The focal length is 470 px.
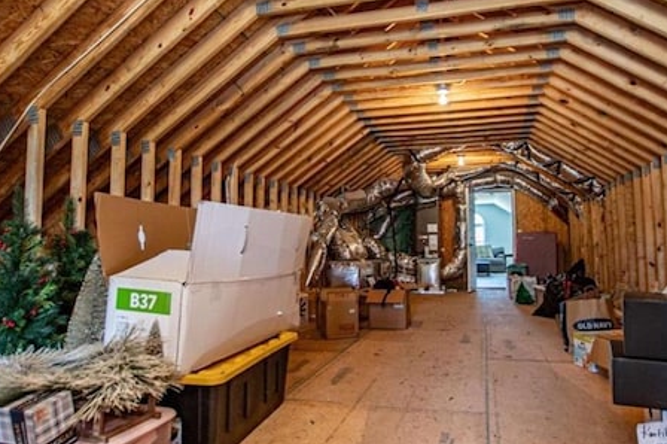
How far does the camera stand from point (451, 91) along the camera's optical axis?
480 cm

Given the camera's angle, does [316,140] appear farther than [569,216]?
No

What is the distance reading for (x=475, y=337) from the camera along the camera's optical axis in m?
4.53

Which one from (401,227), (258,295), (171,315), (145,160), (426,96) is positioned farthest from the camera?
(401,227)

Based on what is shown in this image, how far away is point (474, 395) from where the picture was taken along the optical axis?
2790 millimetres

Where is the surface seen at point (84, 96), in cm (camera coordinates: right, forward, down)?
(-175, 340, -89)

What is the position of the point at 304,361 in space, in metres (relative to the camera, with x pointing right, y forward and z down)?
(-0.22, 3.73, 1.10)

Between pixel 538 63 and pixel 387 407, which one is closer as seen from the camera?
pixel 387 407

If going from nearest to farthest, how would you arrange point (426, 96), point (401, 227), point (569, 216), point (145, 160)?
point (145, 160), point (426, 96), point (569, 216), point (401, 227)

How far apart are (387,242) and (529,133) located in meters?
3.96

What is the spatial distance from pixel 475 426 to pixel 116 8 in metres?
3.08

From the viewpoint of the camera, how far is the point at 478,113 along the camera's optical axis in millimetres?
5425

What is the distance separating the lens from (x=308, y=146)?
562 cm

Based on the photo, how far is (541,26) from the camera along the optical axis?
336 centimetres

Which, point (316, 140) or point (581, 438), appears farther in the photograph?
point (316, 140)

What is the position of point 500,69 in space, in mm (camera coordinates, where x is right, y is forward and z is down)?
(1556, 4206, -1413)

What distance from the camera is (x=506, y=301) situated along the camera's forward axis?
729 centimetres

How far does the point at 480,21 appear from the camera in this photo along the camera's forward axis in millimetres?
3479

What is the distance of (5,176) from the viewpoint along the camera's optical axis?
142 inches

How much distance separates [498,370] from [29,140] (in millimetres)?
3550

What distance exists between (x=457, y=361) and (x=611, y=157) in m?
3.11

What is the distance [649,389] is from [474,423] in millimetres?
943

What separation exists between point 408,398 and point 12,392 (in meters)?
2.00
